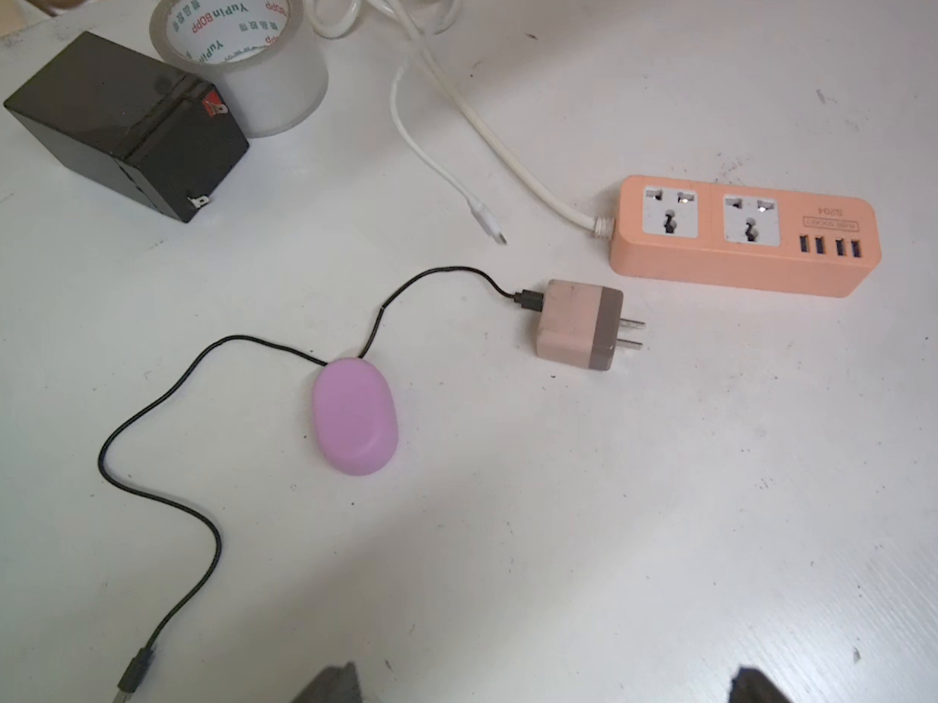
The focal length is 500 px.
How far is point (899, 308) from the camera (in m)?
0.322
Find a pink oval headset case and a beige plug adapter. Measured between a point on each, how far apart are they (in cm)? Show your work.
Pink oval headset case: at (355, 416), depth ~ 26.0 cm
Beige plug adapter: at (577, 324), depth ~ 28.3 cm
Gap across the image ~ 12.6 cm
Depth gap = 28.3 - 26.0 = 2.3 cm
Total distance = sqrt(gap across the image**2 + depth gap**2) = sqrt(12.6**2 + 2.3**2) = 12.8 cm
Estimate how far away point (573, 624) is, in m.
0.254
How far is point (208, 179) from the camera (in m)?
0.329
